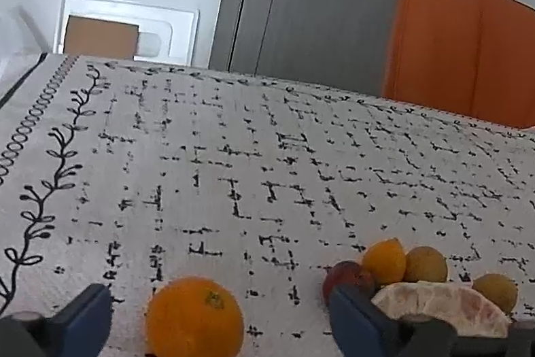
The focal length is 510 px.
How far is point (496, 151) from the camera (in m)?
0.468
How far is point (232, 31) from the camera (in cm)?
168.5
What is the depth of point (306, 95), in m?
0.494
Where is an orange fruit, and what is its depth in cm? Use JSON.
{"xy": [195, 326], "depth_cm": 17.7}
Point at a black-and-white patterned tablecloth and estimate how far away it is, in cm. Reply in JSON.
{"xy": [297, 155], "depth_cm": 37.3}
